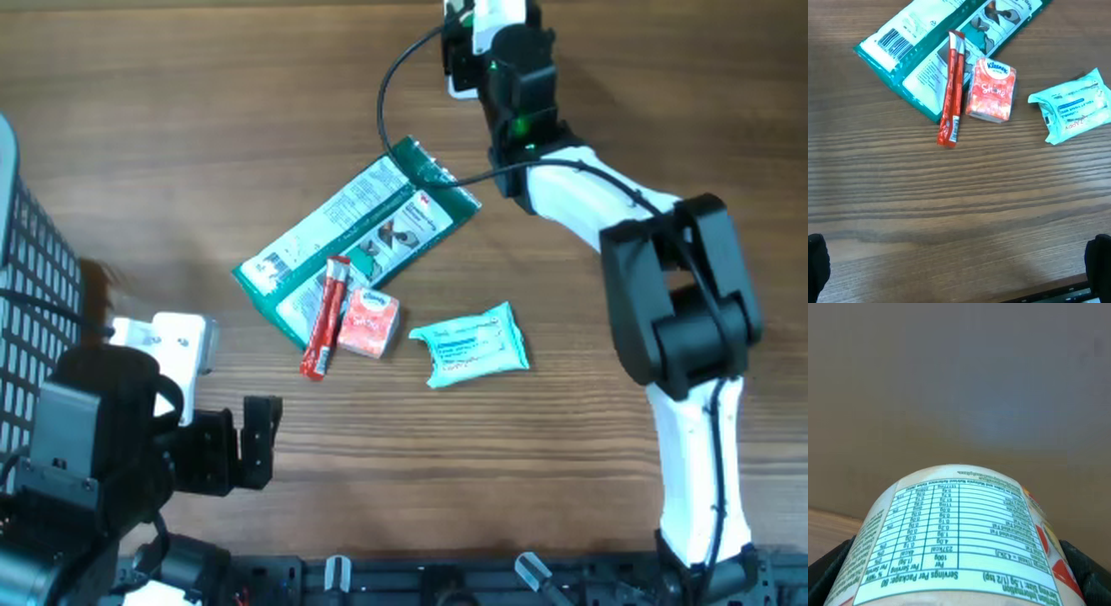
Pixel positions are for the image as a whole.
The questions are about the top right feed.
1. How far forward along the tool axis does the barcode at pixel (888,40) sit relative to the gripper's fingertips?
30 centimetres.
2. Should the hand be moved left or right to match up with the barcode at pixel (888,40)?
Left.
